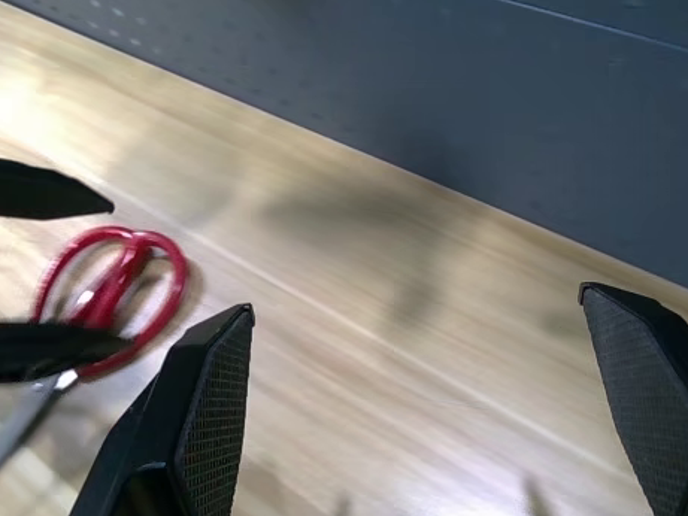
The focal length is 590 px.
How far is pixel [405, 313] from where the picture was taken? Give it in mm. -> 265 mm
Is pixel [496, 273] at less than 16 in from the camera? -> Yes
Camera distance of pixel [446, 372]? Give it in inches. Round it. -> 10 in
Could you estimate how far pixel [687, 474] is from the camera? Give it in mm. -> 78 mm
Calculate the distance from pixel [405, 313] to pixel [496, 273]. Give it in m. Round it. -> 0.05 m
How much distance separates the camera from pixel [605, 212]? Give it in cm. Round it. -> 25 cm
